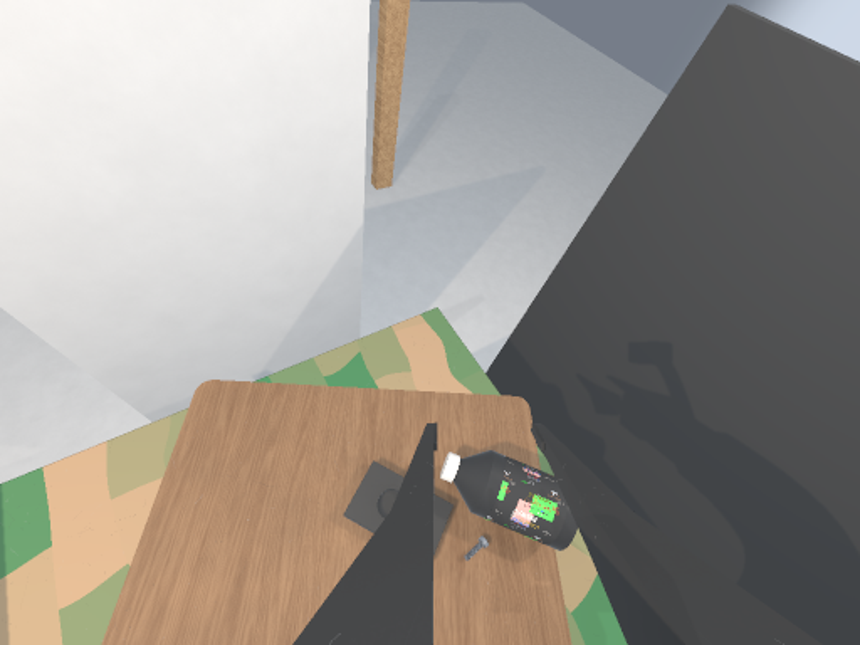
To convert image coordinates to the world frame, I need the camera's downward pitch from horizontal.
54°

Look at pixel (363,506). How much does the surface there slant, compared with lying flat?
0°

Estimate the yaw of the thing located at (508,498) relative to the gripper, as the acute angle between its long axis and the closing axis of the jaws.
19°

